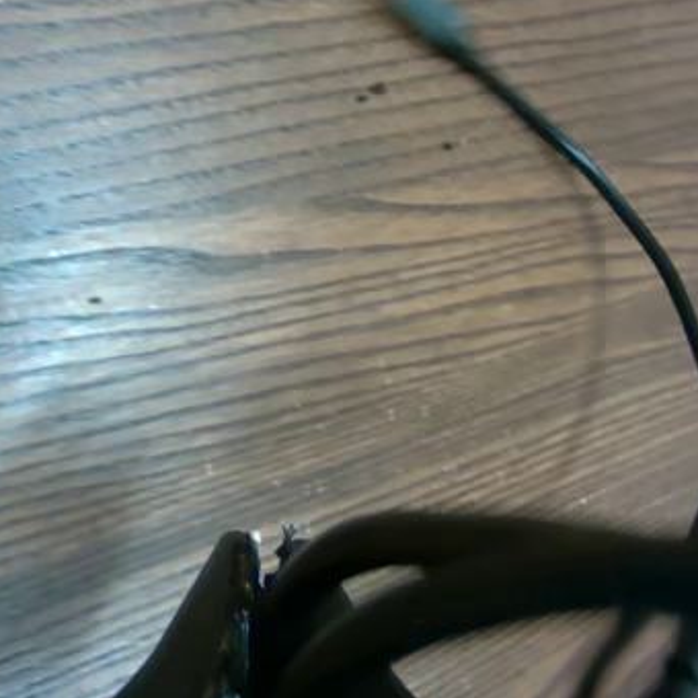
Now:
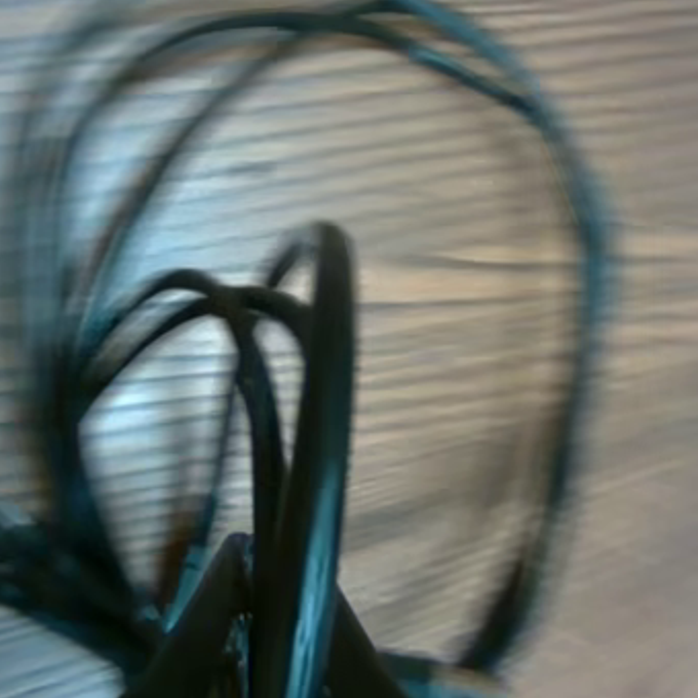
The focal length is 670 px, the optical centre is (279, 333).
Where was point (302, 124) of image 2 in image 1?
[214, 56]
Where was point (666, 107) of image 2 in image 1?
[603, 39]
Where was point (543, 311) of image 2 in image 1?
[482, 254]
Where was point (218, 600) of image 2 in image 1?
on the gripper
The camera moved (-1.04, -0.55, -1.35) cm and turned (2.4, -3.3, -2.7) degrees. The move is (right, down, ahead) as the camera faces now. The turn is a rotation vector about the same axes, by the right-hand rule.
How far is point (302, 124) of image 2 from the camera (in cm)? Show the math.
Same point in image 1: (214, 56)
Lens distortion: small
Corrected for the turn = (214, 56) rotated by (-2.4, 3.3, 2.7) degrees = (266, 87)
Disparity in y = 87 - 124 = -37 px
Pixels from centre = 87 - 333 = -246 px
Depth = (focal length * move down - pixels from centre * move ahead) / disparity = (670 * (-0.55) - (-246) * (-1.35)) / (-37) = (-368.5 - 332.1) / (-37) = -700.6 / (-37) = 18.9 cm
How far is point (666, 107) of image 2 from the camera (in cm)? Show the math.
Same point in image 1: (603, 39)
Lens distortion: small
Corrected for the turn = (603, 39) rotated by (-2.4, 3.3, 2.7) degrees = (659, 80)
Disparity in y = 80 - 107 = -27 px
Pixels from centre = 80 - 333 = -253 px
Depth = (focal length * move down - pixels from centre * move ahead) / disparity = (670 * (-0.55) - (-253) * (-1.35)) / (-27) = (-368.5 - 341.55) / (-27) = -710.05 / (-27) = 26.3 cm
